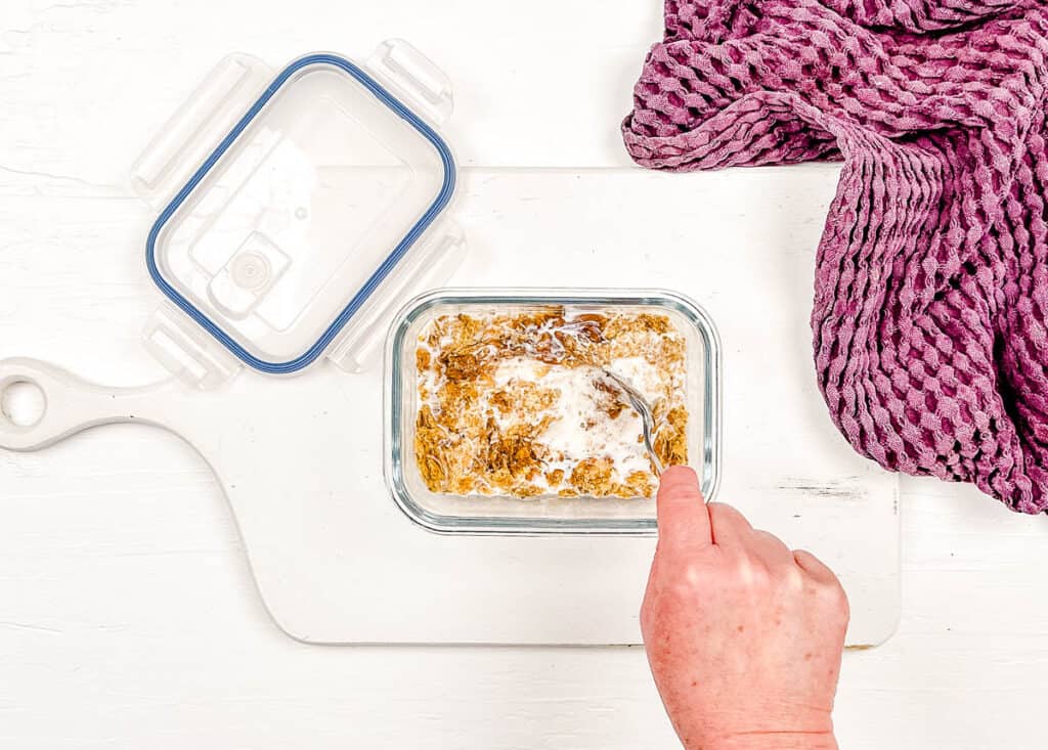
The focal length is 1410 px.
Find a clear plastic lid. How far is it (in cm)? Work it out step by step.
Pixel: (302, 201)
Opposite edges: (155, 342), (422, 58)
Size in pixels = sqrt((422 - 155)^2 + (342 - 58)^2) = 390 px
Actual size ≈ 20.7 cm
Depth = focal length * actual size / size in pixels = 1410 * 20.7 / 390 = 74.8 cm
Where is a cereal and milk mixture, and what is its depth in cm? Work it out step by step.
Pixel: (548, 403)
Opposite edges: (420, 409), (684, 395)
Size in pixels = sqrt((684 - 420)^2 + (409 - 395)^2) = 264 px
Actual size ≈ 13.4 cm
Depth = focal length * actual size / size in pixels = 1410 * 13.4 / 264 = 71.6 cm
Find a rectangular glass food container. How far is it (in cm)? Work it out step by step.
Pixel: (544, 505)
Opposite edges: (388, 443), (717, 384)
Size in pixels = sqrt((717 - 388)^2 + (443 - 384)^2) = 334 px
Actual size ≈ 17.0 cm
Depth = focal length * actual size / size in pixels = 1410 * 17.0 / 334 = 71.8 cm
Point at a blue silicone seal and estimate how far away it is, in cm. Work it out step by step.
Pixel: (379, 271)
Opposite edges: (209, 332), (400, 101)
Size in pixels = sqrt((400 - 209)^2 + (332 - 101)^2) = 300 px
Actual size ≈ 15.3 cm
Depth = focal length * actual size / size in pixels = 1410 * 15.3 / 300 = 71.9 cm
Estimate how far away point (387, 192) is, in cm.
74.7
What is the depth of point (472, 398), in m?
0.712
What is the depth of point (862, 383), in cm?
70.1
